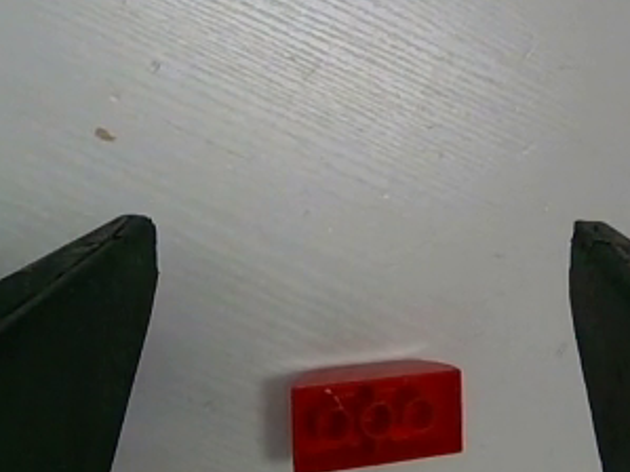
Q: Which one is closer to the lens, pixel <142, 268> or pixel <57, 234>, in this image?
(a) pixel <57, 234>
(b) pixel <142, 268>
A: b
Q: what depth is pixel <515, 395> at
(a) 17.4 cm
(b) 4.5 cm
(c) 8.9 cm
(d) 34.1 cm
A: d
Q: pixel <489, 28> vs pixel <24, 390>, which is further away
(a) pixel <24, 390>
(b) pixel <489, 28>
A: b
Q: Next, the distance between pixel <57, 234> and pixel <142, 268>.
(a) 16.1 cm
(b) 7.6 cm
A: a
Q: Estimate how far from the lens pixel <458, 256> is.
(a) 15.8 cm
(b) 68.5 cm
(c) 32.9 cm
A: c
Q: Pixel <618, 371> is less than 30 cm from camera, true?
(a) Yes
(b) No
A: a
